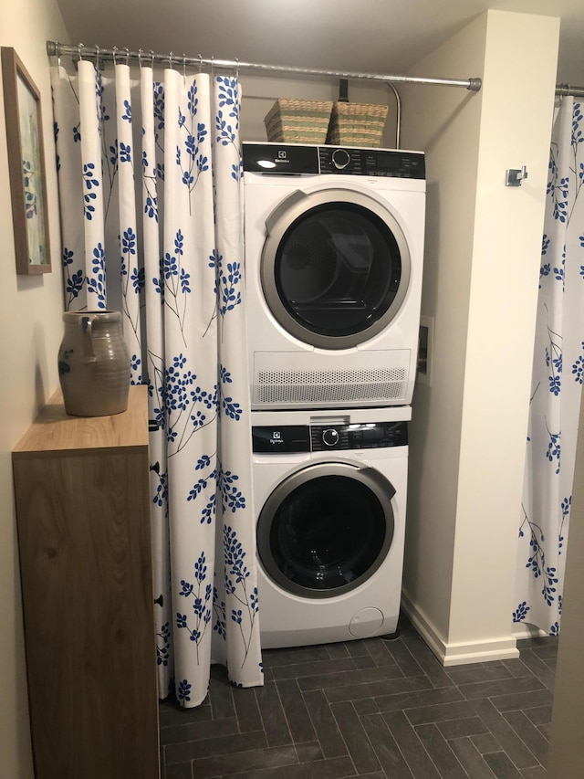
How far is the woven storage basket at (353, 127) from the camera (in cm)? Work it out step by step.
Edge pixels: (329, 124), (385, 124)
True size ~ 20.2 cm
Size in pixels = 385 - 329 = 56 px
Focal length ~ 610 px
Distance = focal length * true size / size in pixels = 610 * 20.2 / 56 = 220.0 cm
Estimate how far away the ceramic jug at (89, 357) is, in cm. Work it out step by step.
Edge pixels: (93, 311), (93, 417)
True size ~ 24.2 cm
Size in pixels = 417 - 311 = 106 px
Distance = focal length * true size / size in pixels = 610 * 24.2 / 106 = 139.3 cm
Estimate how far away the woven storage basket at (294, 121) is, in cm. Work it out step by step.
Edge pixels: (264, 120), (329, 123)
True size ~ 23.1 cm
Size in pixels = sqrt((329 - 264)**2 + (123 - 120)**2) = 65 px
Distance = focal length * true size / size in pixels = 610 * 23.1 / 65 = 216.8 cm
